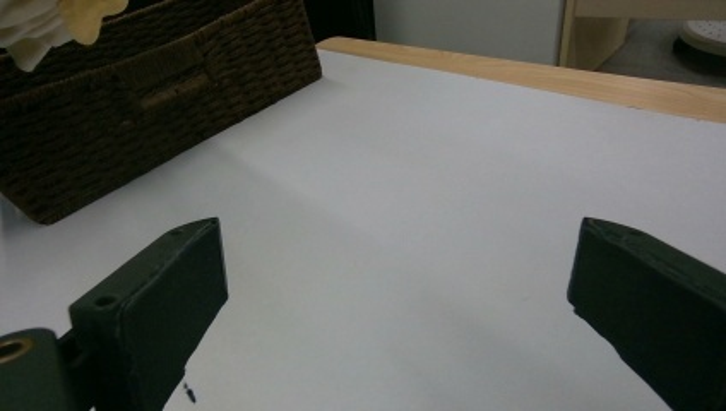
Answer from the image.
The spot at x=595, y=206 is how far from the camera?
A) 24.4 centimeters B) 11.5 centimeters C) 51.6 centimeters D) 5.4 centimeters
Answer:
A
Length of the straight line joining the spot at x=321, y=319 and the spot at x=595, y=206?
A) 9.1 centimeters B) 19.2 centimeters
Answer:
B
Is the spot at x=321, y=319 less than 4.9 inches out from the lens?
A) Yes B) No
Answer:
B
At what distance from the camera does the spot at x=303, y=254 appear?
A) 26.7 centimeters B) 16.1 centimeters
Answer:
A
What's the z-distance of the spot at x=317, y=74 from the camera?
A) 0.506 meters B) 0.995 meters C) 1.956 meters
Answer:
A
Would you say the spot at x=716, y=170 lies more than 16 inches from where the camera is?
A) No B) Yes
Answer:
A
